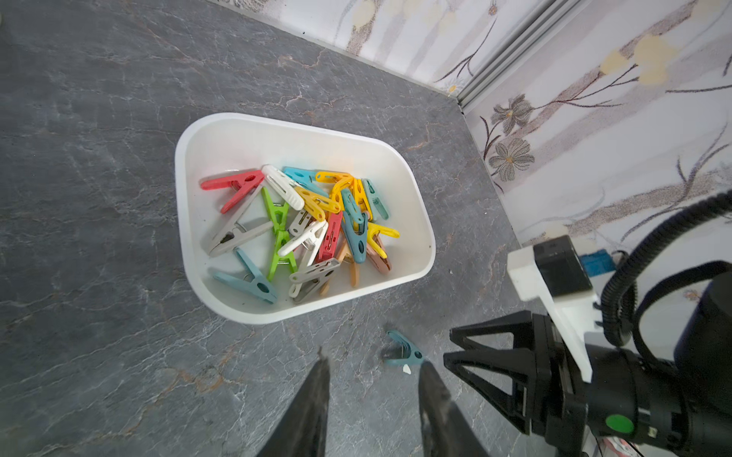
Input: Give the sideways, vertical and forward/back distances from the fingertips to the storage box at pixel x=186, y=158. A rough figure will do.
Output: left by 134 mm, up by 46 mm and forward by 123 mm
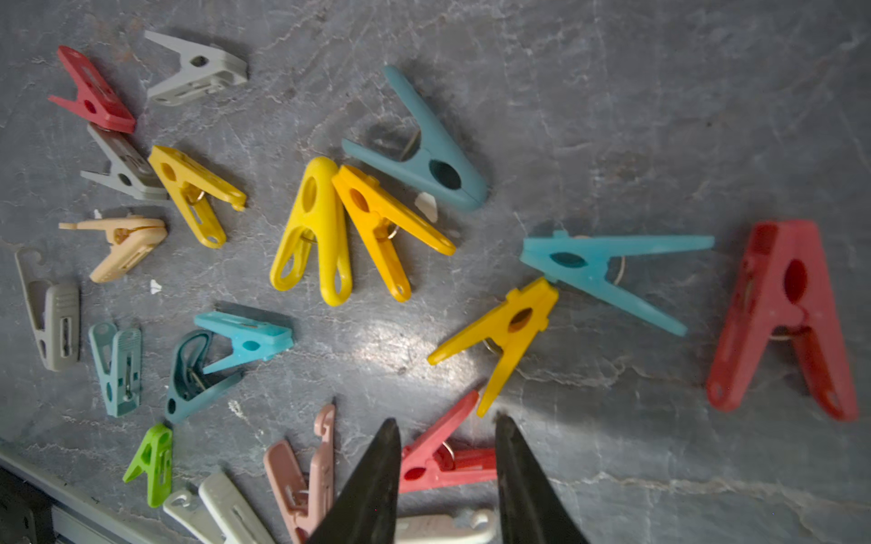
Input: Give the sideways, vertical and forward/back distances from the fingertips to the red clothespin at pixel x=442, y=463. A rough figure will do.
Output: left by 0 mm, down by 39 mm and forward by 17 mm
